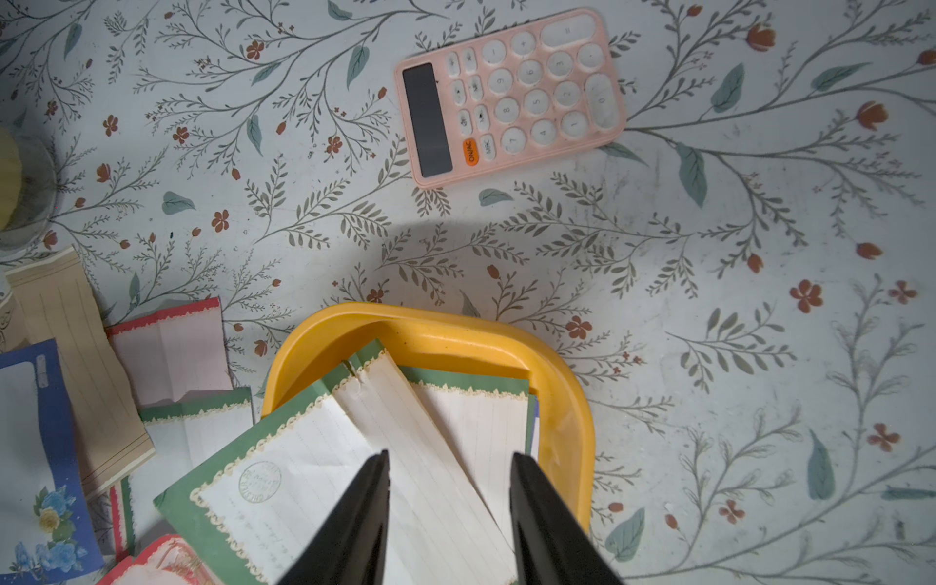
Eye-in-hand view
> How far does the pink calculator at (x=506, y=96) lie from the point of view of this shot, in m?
0.215 meters
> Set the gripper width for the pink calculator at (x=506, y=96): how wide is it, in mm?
87 millimeters
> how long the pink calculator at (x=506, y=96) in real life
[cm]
14.1 centimeters
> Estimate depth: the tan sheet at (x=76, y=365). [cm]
25.6 centimeters
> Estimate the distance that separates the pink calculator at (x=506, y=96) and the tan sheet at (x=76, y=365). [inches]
14.8 inches
